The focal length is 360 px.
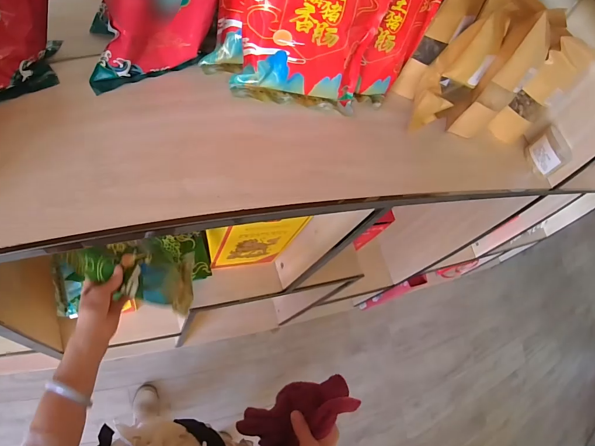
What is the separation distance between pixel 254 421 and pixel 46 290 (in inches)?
19.17

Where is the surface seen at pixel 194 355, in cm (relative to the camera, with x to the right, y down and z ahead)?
(-39.8, 52.9, 131.6)

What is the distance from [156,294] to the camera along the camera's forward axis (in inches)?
19.01

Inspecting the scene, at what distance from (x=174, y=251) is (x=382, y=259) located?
89.4 centimetres

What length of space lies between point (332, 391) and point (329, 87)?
411 mm

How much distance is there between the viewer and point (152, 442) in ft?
1.33

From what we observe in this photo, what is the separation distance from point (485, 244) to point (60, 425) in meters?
1.58

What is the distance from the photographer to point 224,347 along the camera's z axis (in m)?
1.41

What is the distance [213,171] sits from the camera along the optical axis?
1.191ft

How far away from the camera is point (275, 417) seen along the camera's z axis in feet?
1.57

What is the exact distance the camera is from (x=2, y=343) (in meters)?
0.69

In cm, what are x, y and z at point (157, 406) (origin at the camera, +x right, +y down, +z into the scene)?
(-48.9, 67.1, 111.5)

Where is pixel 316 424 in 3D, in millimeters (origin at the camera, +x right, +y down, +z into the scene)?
(38, 261, 423)

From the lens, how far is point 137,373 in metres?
1.17

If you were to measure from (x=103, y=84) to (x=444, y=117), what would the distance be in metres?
0.55

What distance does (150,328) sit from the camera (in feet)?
3.35

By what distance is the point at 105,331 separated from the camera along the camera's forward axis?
0.42 meters

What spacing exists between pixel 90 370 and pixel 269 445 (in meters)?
0.29
